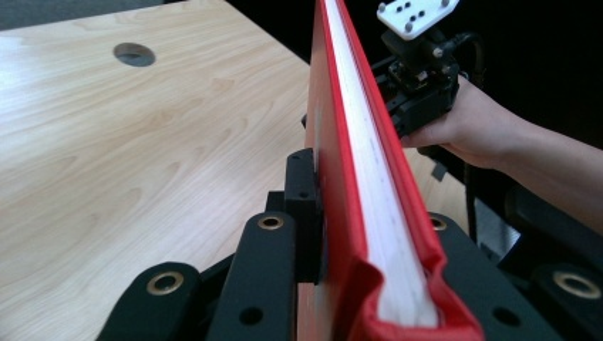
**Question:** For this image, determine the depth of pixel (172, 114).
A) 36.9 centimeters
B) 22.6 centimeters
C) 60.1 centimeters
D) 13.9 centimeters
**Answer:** A

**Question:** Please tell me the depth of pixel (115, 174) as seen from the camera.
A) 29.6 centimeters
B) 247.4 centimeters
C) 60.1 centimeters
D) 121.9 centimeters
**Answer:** A

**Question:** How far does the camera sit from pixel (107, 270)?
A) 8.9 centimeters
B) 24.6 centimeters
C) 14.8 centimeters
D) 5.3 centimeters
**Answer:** B

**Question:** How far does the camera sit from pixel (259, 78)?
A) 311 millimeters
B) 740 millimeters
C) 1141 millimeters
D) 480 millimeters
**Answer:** D

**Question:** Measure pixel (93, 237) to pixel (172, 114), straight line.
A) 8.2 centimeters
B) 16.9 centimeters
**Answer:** B

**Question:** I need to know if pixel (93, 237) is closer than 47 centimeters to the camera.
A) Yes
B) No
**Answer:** A

